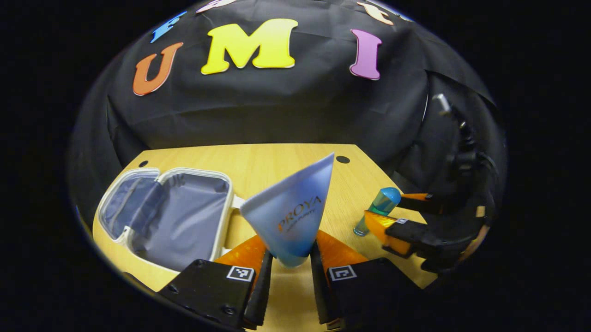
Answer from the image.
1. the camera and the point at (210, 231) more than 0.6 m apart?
No
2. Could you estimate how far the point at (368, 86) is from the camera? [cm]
About 44.1 cm
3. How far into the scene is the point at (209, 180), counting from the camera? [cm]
About 30.6 cm
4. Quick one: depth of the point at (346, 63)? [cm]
About 37.8 cm
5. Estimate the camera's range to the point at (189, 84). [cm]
About 33.5 cm
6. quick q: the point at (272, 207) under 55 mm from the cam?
No
